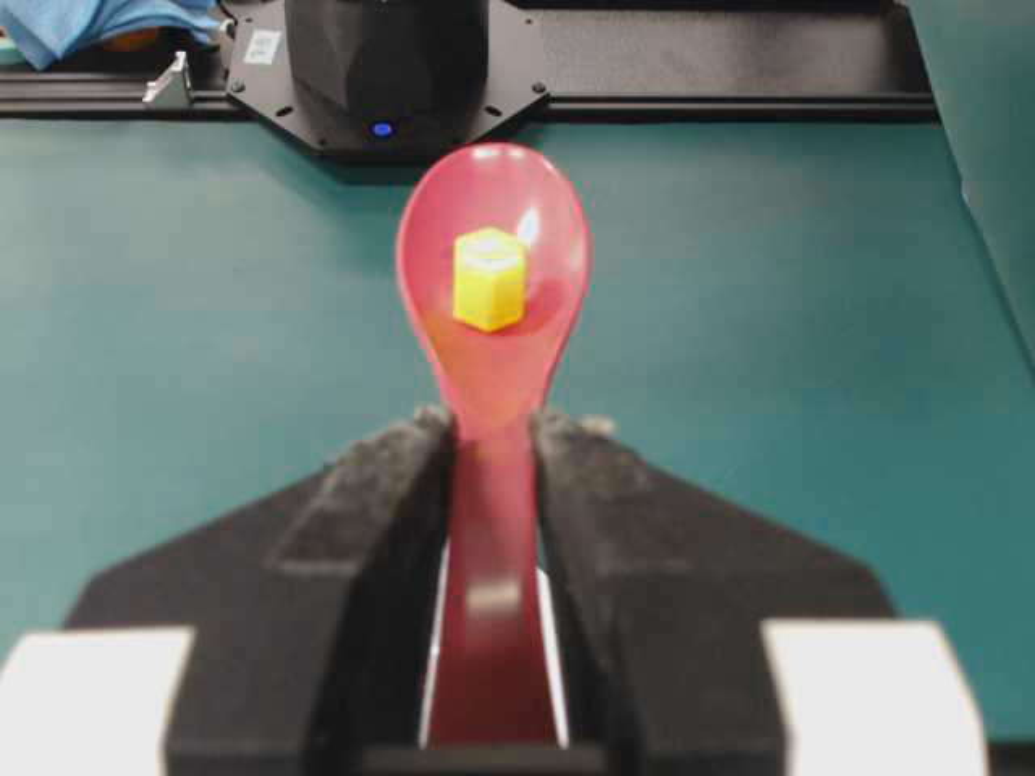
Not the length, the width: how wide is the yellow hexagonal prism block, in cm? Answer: 1.4 centimeters
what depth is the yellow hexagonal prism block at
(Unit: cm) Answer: 19.3 centimeters
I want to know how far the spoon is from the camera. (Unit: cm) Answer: 21.4 centimeters
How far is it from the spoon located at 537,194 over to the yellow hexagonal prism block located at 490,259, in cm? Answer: 2.8 centimeters
